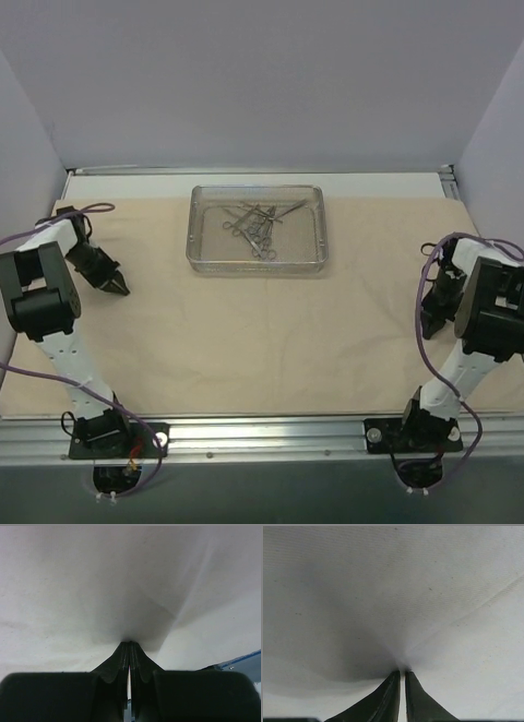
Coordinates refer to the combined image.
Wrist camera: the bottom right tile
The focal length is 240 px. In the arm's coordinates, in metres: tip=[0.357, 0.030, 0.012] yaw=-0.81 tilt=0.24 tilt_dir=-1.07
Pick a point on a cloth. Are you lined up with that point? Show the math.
Cloth: at (399, 572)
Where the gripper would land: (402, 675)
Error right in the picture: about 0.001 m
Error up in the picture: about 0.079 m
Picture right, in the arm's axes = (cos(yaw), sin(yaw)) = (cos(-0.81), sin(-0.81)) = (0.689, -0.724)
Picture up, in the arm's axes = (-sin(yaw), cos(yaw)) = (0.724, 0.689)
Move = error right * picture right + error up * picture up = 0.001 * (0.689, -0.724) + 0.079 * (0.724, 0.689) = (0.058, 0.054) m
Goal = tip + move = (0.357, 0.030) + (0.058, 0.054) = (0.415, 0.084) m
Length of the move = sqrt(0.058^2 + 0.054^2) = 0.079 m
Lined up (within 0.02 m)? 0.079 >= 0.02, so no
